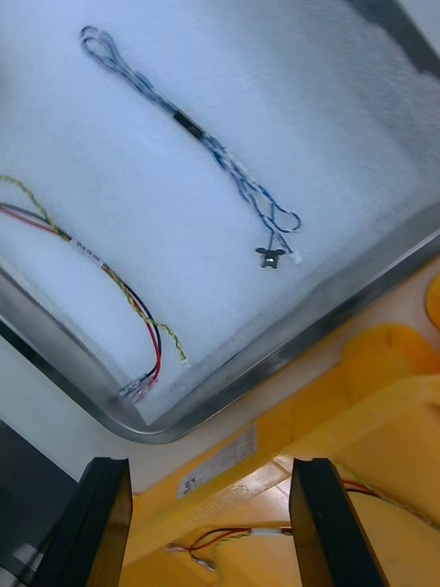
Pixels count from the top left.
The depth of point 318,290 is 0.195 metres.
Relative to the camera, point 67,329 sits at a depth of 0.245 metres.
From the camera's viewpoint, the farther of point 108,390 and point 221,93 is point 108,390.
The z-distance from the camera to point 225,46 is 0.170 metres.
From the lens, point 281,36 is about 0.165 metres away.
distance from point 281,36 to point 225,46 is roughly 0.027 metres
